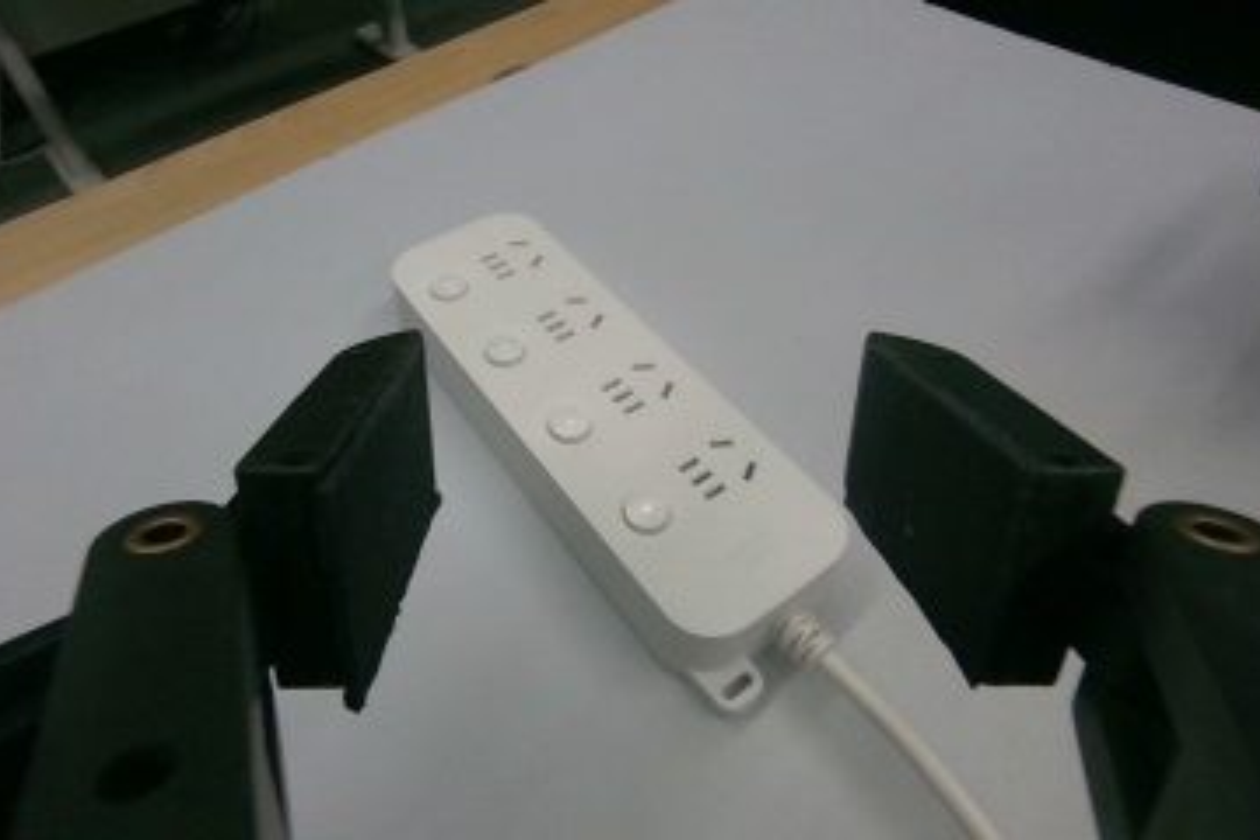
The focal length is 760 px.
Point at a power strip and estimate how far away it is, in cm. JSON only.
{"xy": [691, 516], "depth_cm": 23.5}
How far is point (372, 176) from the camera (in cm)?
39.7
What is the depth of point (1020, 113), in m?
0.430
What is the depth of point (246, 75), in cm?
173.8
